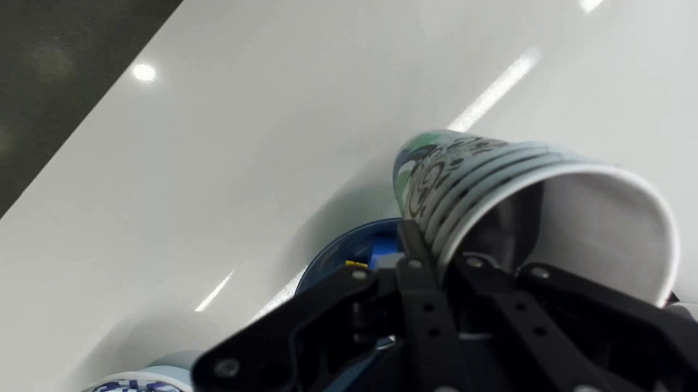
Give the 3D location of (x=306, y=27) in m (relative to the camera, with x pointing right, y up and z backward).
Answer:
(-0.036, 0.139, -0.325)

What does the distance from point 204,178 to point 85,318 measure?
184mm

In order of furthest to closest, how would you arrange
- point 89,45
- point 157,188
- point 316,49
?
point 89,45 → point 157,188 → point 316,49

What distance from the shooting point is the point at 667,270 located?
148 mm

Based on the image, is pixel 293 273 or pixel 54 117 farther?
pixel 54 117

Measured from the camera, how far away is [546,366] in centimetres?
7.6

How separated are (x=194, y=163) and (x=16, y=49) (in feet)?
4.092

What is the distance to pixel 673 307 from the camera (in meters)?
0.346

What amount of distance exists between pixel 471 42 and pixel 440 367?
308 mm

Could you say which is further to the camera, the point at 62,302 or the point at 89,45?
the point at 89,45

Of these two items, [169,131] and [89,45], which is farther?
[89,45]

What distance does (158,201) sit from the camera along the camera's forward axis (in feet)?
1.175

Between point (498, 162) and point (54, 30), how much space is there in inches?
56.94

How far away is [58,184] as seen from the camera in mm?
356

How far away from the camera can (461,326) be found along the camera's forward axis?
0.124m

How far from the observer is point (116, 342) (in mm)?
388

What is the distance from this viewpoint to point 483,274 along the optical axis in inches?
4.78

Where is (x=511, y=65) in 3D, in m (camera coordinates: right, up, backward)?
(0.132, 0.110, -0.330)

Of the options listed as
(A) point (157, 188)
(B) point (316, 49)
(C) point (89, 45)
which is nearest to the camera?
(B) point (316, 49)

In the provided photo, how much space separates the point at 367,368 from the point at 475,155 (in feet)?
0.331

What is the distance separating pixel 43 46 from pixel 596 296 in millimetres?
1513

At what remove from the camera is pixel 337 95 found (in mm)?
337

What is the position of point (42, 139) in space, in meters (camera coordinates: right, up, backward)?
(-0.950, 0.182, -1.231)
